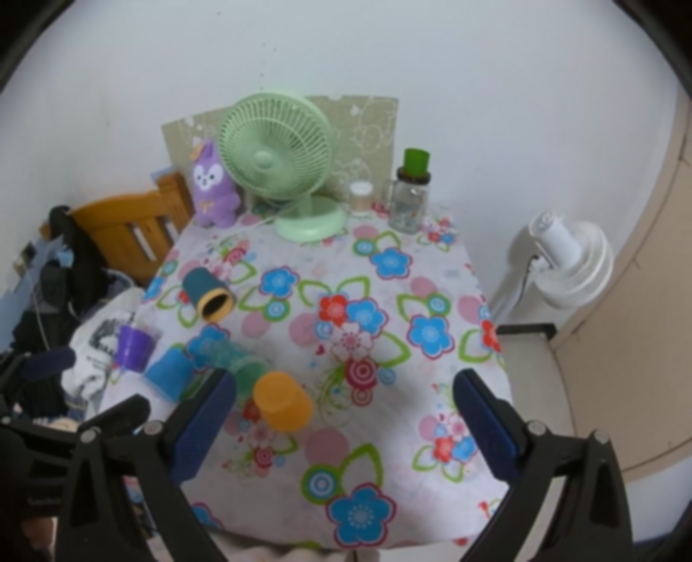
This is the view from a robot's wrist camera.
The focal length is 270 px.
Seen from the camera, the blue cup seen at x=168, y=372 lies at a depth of 314 mm.
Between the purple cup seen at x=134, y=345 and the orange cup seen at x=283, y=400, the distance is 299 mm.
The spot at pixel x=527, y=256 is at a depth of 793 mm.
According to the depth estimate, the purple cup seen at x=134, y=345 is 343 mm from the camera.
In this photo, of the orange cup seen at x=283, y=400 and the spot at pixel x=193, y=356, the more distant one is the spot at pixel x=193, y=356.
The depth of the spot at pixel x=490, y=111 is 450 mm.
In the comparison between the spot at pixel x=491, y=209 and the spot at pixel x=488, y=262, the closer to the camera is the spot at pixel x=491, y=209.
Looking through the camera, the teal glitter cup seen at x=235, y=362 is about 313 mm away.
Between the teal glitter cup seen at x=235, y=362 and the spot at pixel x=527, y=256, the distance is 966 mm.
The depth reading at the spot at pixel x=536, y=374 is 1064 mm.
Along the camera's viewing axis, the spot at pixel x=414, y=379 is 368 mm out.
